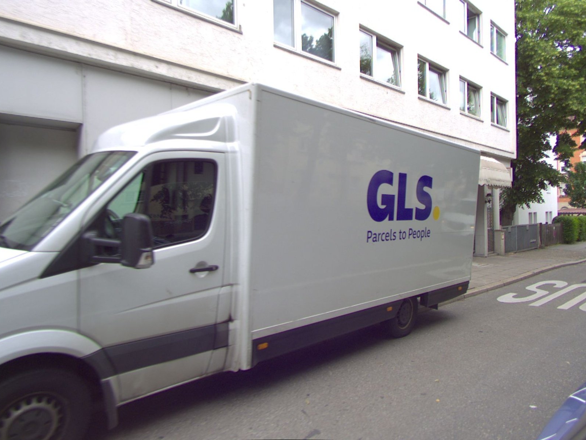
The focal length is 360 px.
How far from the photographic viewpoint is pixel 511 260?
1280 cm

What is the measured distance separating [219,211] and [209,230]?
0.27 metres

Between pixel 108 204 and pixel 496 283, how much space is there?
352 inches

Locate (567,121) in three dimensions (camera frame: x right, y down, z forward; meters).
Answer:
(13.72, -4.72, 18.26)

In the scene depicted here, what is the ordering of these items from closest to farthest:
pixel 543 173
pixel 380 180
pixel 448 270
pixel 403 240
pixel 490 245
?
pixel 380 180 < pixel 403 240 < pixel 448 270 < pixel 490 245 < pixel 543 173

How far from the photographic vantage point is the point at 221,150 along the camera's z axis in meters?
3.08

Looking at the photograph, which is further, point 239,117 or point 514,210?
point 514,210

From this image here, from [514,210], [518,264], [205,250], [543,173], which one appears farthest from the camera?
[514,210]

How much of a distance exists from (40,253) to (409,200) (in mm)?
3924

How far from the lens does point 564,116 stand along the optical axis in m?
18.5

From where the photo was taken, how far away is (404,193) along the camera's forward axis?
4.57m

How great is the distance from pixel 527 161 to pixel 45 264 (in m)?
24.2

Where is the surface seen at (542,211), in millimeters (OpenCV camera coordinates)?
(19552, -657, 28648)

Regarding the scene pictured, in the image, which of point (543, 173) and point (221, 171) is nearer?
point (221, 171)

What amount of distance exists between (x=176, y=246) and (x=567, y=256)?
694 inches

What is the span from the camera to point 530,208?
86.6ft

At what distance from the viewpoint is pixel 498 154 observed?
1513 cm

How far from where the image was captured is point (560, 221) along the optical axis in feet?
72.6

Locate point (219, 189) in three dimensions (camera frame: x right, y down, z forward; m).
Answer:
(-0.62, -0.25, 3.05)

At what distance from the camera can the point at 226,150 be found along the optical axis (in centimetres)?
312

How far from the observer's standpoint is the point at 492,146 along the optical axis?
46.7 feet

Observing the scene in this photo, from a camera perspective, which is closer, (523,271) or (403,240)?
(403,240)

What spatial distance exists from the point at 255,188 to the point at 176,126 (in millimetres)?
794
